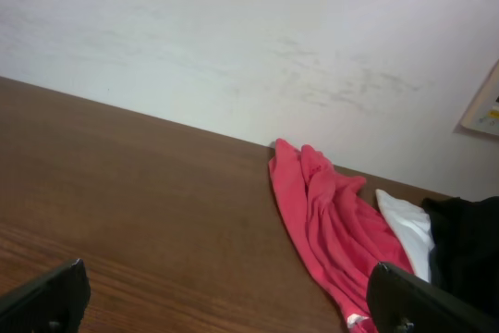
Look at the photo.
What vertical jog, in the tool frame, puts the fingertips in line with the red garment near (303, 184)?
168 millimeters down
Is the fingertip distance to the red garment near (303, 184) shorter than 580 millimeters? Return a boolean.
True
